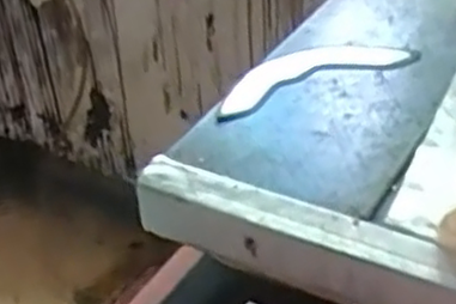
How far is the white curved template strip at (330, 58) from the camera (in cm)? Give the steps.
Opposite edges: (217, 114), (417, 51)
Real size: about 19.6 cm
Apparent size = sqrt((417 - 217)^2 + (114 - 51)^2) = 210 px
Focal length: about 790 px
Distance from the camera = focal length * real size / apparent size = 790 * 19.6 / 210 = 73.7 cm
